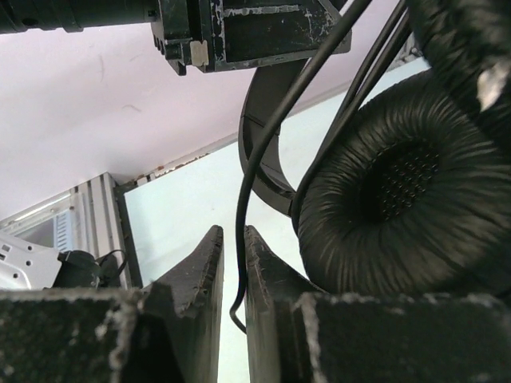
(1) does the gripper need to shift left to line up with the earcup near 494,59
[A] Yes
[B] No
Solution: B
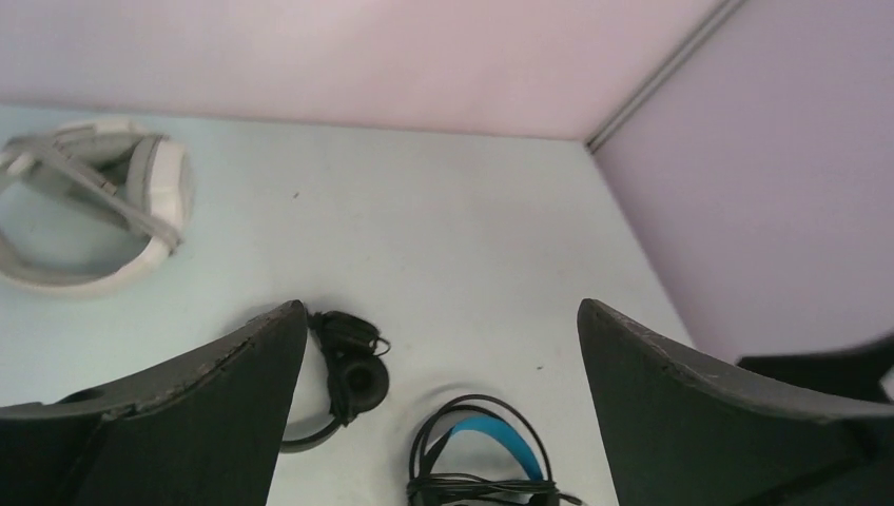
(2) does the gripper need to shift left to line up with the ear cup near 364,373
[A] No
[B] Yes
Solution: B
